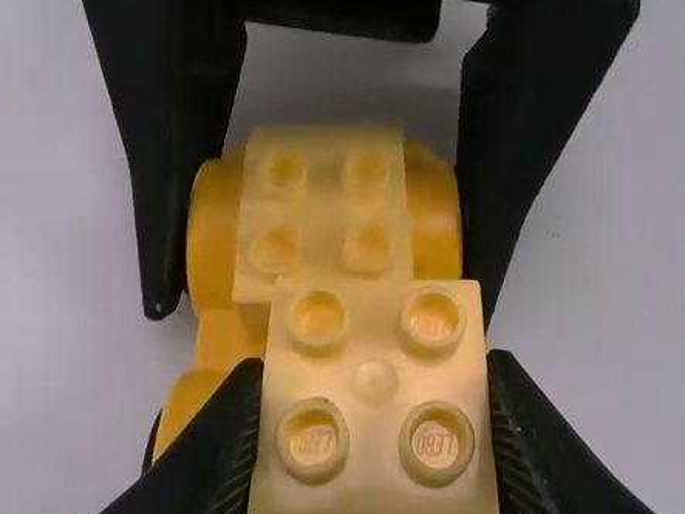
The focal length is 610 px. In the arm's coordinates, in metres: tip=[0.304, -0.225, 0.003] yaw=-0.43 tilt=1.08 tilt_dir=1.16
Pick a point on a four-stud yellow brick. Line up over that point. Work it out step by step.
Four-stud yellow brick: pixel (374, 415)
Spot straight below the gripper: (375, 390)
Offset right in the image ~ 0.001 m
Offset up in the image ~ -0.006 m
Image right, in the arm's axes = (cos(yaw), sin(yaw)) = (cos(-0.43), sin(-0.43)) = (0.909, -0.417)
Image up, in the arm's axes = (-sin(yaw), cos(yaw)) = (0.417, 0.909)
Move = offset right * image right + offset up * image up = 0.001 * (0.909, -0.417) + (-0.006) * (0.417, 0.909) = (-0.002, -0.006) m
Goal = tip + move = (0.304, -0.225) + (-0.002, -0.006) = (0.302, -0.231) m
Length of the move = sqrt((-0.002)**2 + (-0.006)**2) = 0.006 m
Already lined up (within 0.02 m)? 0.006 < 0.02, so yes
